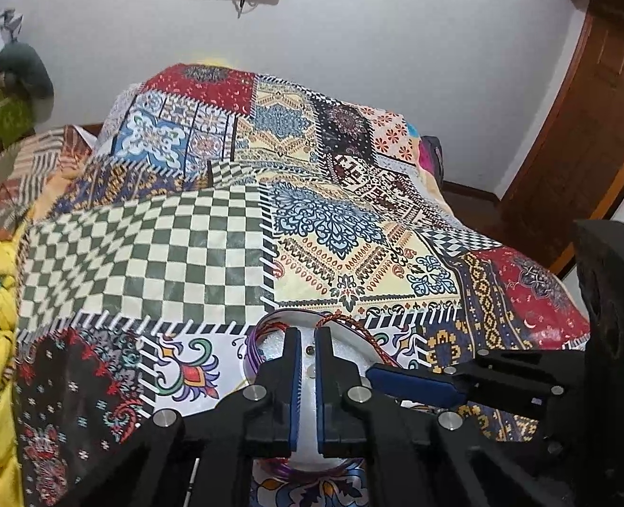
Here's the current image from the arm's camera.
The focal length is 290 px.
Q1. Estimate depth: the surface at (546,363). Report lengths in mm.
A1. 111 millimeters.

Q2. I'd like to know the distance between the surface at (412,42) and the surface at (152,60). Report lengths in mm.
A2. 1243 millimeters.

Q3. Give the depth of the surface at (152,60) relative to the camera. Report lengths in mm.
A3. 959 millimeters.

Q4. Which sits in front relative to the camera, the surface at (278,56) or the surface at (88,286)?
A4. The surface at (88,286).

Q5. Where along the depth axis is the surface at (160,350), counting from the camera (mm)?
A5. 160 millimeters.

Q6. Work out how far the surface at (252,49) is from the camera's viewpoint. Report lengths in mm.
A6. 1060 millimeters.

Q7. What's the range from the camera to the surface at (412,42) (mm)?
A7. 1119 millimeters.

